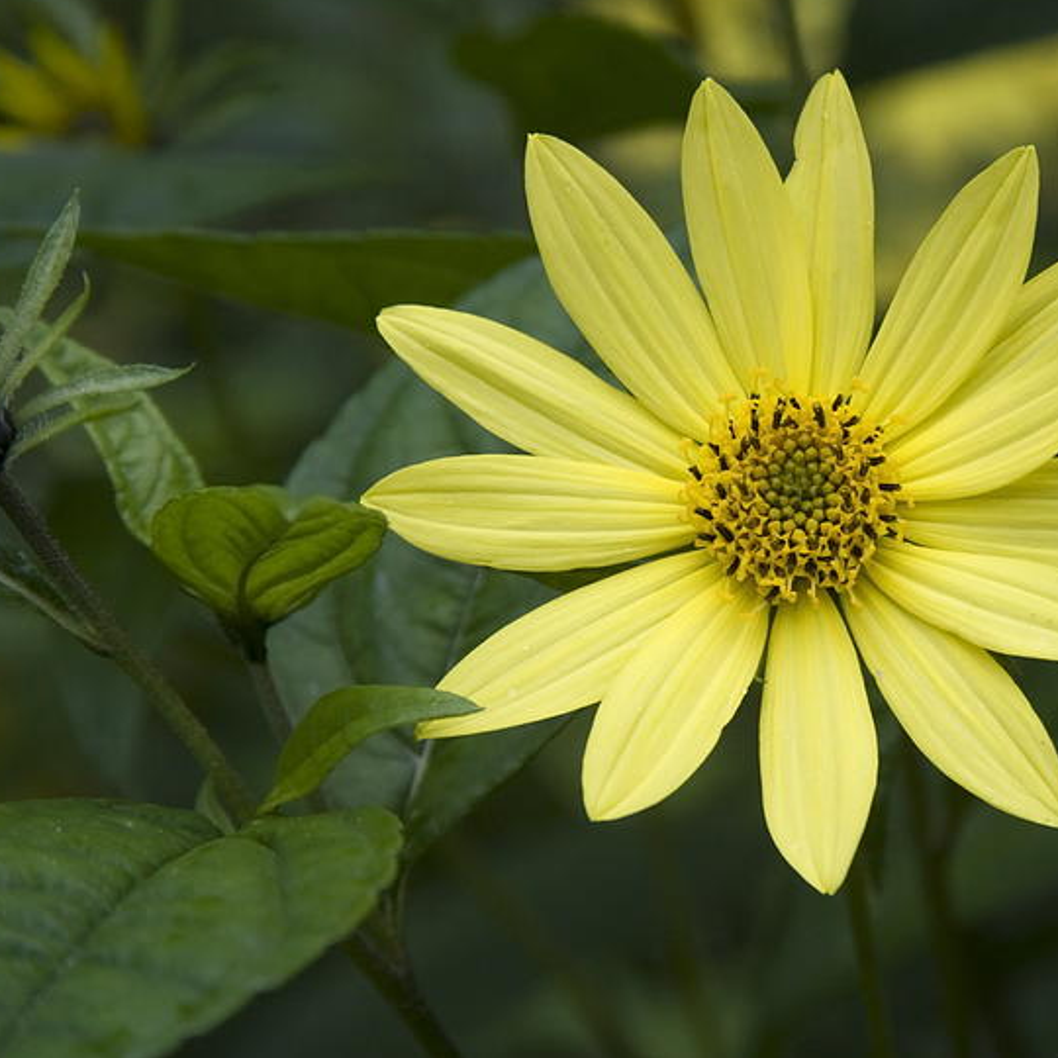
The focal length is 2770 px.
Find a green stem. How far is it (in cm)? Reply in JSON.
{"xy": [120, 647], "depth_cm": 21.3}
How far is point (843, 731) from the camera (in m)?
0.221
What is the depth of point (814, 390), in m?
0.241
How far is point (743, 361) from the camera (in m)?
0.240
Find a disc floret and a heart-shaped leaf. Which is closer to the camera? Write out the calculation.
Disc floret: at (792, 494), depth ≈ 24.3 cm
Heart-shaped leaf: at (259, 551), depth ≈ 21.5 cm
Comparison: 21.5 < 24.3
Closer to the camera: heart-shaped leaf
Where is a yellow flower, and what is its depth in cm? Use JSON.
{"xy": [794, 479], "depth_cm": 24.4}
